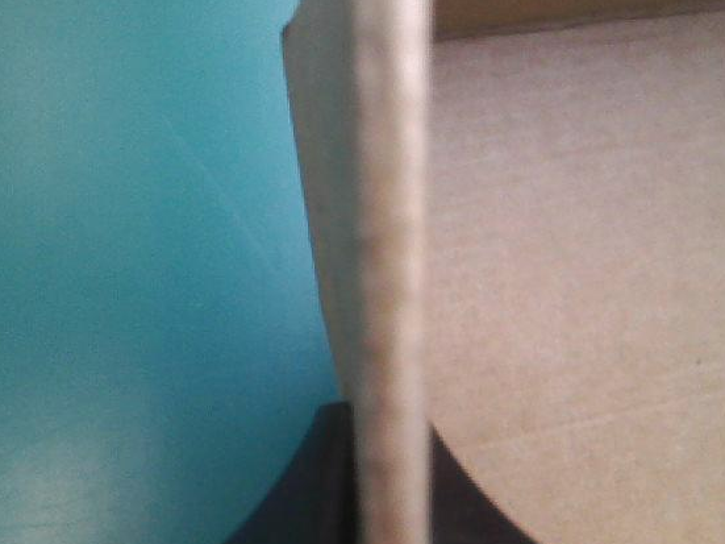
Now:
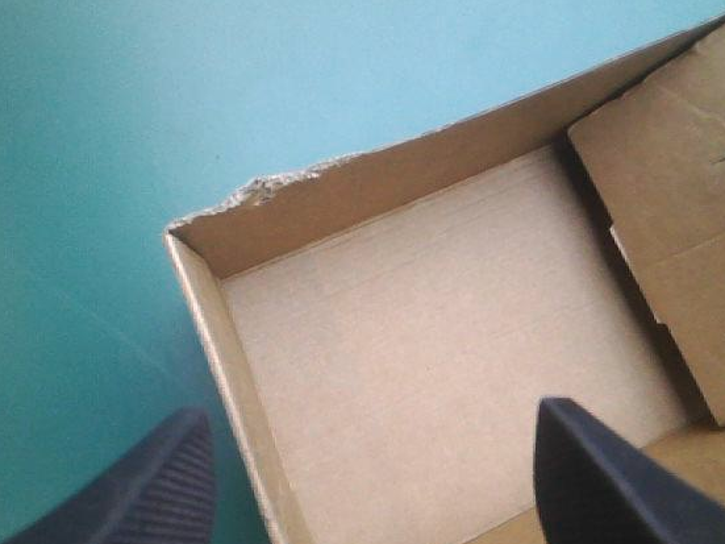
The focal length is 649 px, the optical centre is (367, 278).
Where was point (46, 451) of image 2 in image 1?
[80, 291]
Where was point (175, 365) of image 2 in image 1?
[242, 243]
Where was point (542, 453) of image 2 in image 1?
on the gripper
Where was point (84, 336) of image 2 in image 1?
[154, 180]
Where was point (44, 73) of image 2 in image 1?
out of view
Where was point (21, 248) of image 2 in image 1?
[115, 62]
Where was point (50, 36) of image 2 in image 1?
out of view
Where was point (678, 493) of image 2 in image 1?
on the gripper
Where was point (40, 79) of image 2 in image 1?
out of view
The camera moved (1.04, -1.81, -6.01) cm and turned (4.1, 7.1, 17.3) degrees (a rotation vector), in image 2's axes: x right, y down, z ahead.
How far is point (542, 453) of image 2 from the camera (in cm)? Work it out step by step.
Same point in image 1: it moves with the camera, so can't triangulate
Depth by eye ~ 11.3 cm
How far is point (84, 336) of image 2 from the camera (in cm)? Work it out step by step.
Same point in image 1: (154, 180)
Lens distortion: small
With the camera's turn undone = (154, 180) rotated by (-4.1, -7.1, -17.3) degrees = (49, 306)
Parallax in x = 49 - 84 = -35 px
Pixels from centre = 49 - 367 = -318 px
Depth = (focal length * move right - pixels from centre * move ahead) / parallax = (649 * 1.04 - (-318) * (-6.01)) / (-35) = (674.96 - 1911.18) / (-35) = -1236.22 / (-35) = 35.3 cm
